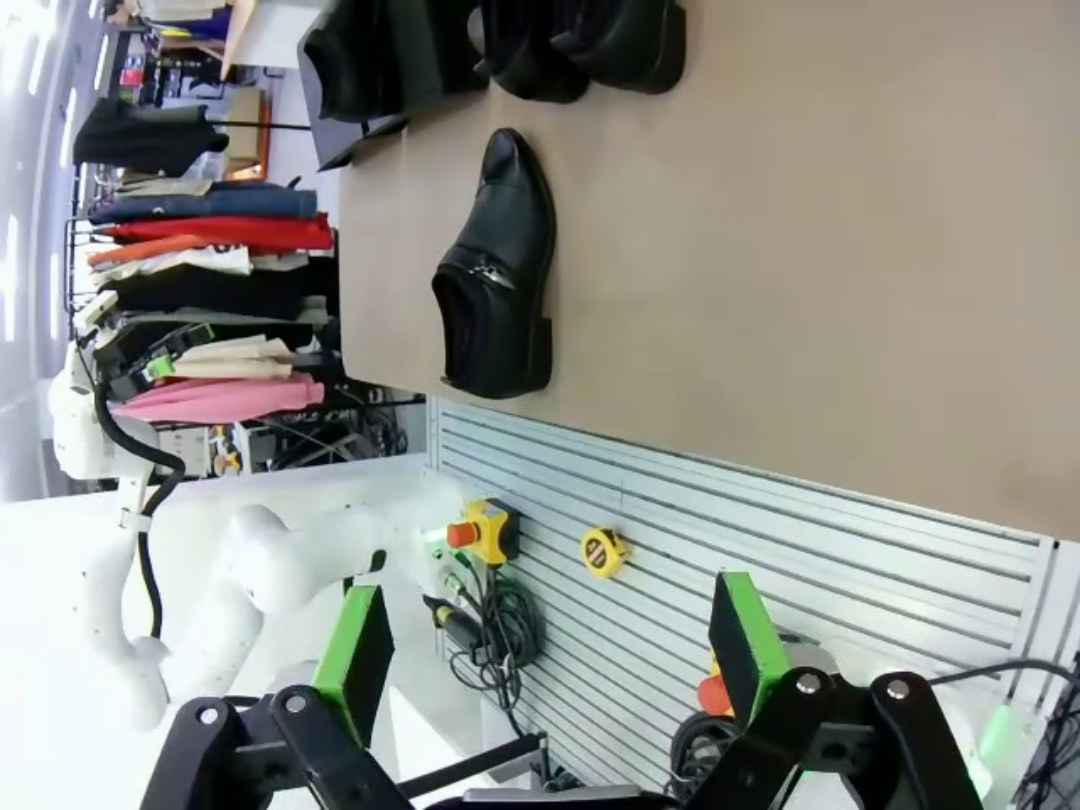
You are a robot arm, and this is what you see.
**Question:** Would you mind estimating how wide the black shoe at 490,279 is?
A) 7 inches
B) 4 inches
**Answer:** B) 4 inches

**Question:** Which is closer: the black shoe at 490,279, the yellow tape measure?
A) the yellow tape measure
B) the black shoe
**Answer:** B) the black shoe

